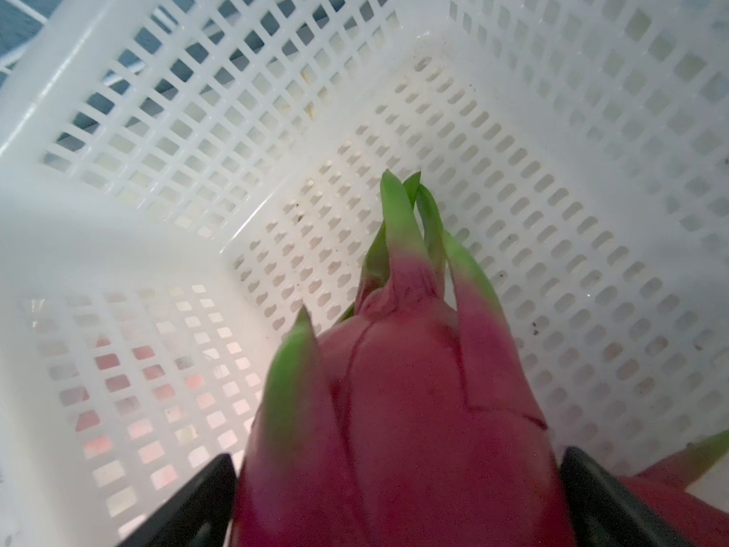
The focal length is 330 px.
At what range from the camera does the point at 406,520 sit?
64 mm

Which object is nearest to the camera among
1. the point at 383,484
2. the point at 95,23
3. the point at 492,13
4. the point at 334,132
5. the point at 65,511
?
the point at 383,484

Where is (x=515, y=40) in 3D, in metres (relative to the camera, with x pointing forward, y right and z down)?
(0.151, 0.072, -0.103)

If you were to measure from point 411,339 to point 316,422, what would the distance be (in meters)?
0.032

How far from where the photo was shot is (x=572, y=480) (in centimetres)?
8.2

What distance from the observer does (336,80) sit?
186mm

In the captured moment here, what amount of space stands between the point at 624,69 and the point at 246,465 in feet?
0.587

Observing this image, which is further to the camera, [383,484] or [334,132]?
[334,132]

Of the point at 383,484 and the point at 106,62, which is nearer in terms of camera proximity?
the point at 383,484

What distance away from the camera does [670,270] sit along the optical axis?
0.448 ft

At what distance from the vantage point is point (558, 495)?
7.3 centimetres

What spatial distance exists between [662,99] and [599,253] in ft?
0.202

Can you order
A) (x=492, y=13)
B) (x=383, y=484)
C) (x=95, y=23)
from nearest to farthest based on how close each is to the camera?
1. (x=383, y=484)
2. (x=95, y=23)
3. (x=492, y=13)

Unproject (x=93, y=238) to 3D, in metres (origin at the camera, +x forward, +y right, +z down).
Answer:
(0.167, -0.129, -0.016)

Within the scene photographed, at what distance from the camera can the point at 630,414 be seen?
13.9 centimetres

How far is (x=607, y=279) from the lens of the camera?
14.6 centimetres

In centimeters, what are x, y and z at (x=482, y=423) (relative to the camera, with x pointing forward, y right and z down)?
(7.6, 2.8, 3.4)

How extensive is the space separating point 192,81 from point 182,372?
127mm

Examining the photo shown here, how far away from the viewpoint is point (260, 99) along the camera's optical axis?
0.173m

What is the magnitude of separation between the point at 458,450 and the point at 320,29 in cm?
17.8

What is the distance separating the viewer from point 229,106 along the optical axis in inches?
6.61

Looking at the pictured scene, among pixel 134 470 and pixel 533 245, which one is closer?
pixel 134 470

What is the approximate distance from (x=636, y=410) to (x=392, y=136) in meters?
0.178
